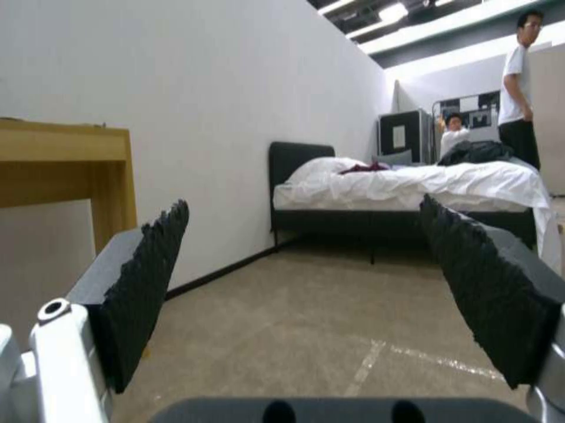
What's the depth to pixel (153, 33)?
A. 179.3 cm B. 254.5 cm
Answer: A
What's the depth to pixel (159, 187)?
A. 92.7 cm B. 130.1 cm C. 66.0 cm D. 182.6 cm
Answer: D
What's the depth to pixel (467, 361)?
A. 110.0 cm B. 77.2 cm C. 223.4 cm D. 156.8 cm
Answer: A
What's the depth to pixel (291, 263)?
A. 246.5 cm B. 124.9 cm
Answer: A
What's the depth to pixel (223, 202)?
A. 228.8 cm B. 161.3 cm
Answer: A
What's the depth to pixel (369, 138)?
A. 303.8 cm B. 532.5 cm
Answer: B
